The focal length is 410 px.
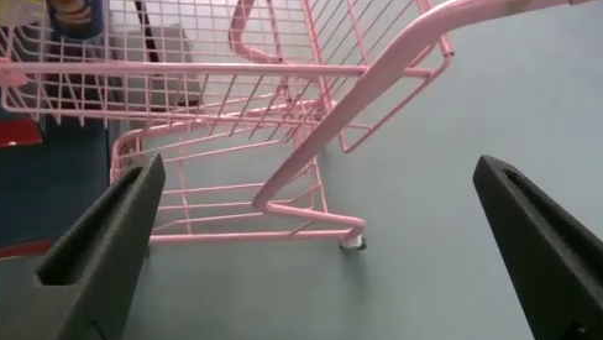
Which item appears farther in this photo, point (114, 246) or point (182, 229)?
point (182, 229)

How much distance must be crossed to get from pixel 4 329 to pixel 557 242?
0.104m

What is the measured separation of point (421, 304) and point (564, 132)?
2.733ft

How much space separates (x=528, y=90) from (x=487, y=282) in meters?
0.729

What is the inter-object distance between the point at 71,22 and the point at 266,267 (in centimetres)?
72.7

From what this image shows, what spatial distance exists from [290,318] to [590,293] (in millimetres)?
998

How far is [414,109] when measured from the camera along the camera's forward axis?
1331 millimetres

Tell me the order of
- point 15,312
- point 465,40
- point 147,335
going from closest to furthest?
1. point 15,312
2. point 147,335
3. point 465,40

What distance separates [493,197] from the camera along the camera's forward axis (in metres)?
0.110

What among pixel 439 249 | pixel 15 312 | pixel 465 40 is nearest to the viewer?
pixel 15 312

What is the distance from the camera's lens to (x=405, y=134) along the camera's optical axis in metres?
1.287

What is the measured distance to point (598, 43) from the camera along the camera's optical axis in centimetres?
164.3

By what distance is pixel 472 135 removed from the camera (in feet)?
4.397

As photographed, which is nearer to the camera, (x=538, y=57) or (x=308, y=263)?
(x=308, y=263)

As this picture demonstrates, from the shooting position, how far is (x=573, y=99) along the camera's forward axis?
4.934ft

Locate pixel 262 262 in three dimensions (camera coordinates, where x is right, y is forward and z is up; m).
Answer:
(-0.103, 1.044, -0.242)

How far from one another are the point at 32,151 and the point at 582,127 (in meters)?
1.698

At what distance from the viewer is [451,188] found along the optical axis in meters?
1.249

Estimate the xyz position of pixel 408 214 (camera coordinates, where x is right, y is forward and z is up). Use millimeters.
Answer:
(307, 1188, -131)

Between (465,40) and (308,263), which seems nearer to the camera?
(308,263)

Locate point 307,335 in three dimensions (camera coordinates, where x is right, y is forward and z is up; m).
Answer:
(0.012, 0.996, -0.412)

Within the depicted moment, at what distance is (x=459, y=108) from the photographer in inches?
53.84

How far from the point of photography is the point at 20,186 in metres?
0.897
